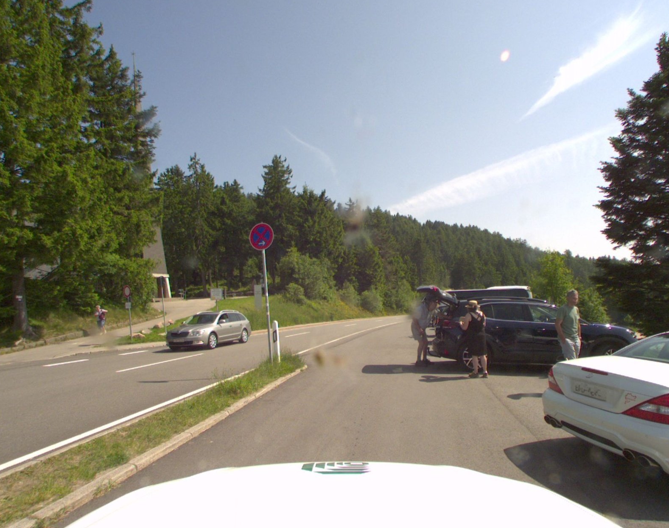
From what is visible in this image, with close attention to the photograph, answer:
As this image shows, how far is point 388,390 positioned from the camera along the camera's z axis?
7.15 metres

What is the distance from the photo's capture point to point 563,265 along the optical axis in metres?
22.9

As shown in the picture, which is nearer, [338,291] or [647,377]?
[647,377]

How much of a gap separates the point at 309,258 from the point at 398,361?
142 ft

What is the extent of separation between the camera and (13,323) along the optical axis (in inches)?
793

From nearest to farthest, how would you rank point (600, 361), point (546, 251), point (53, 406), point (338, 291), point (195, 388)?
point (600, 361), point (53, 406), point (195, 388), point (546, 251), point (338, 291)

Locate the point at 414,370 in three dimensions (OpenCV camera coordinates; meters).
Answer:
(1.81, 2.42, 9.25)

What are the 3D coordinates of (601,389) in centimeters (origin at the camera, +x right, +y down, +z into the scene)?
(237, 111, 361)

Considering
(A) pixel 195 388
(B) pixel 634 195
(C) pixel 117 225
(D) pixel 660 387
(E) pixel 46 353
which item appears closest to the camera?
(D) pixel 660 387

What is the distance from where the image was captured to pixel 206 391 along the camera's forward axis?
6.67 meters

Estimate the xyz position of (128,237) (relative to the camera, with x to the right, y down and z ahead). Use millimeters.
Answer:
(-14261, -1710, 28427)

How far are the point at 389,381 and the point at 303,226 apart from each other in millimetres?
56711

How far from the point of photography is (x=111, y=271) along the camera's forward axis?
26.5 meters

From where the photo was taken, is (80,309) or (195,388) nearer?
(195,388)

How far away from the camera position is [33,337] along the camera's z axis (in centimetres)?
2029

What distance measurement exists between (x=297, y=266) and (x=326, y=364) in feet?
134

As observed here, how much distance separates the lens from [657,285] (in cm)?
1829

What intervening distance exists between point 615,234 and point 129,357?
18987mm

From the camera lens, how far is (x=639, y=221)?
16.1 m

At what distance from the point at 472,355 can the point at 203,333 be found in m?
10.6

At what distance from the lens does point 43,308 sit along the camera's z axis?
23.0 m

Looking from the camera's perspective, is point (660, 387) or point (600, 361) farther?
point (600, 361)

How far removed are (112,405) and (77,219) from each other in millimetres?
18630
